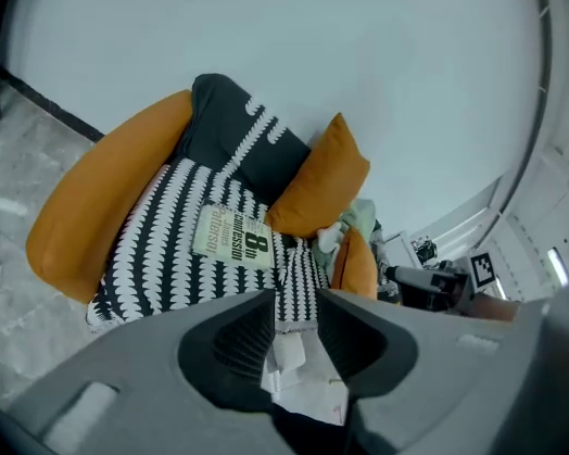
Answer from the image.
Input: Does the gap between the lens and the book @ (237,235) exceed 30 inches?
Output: no
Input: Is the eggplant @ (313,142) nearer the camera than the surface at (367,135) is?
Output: eggplant not found
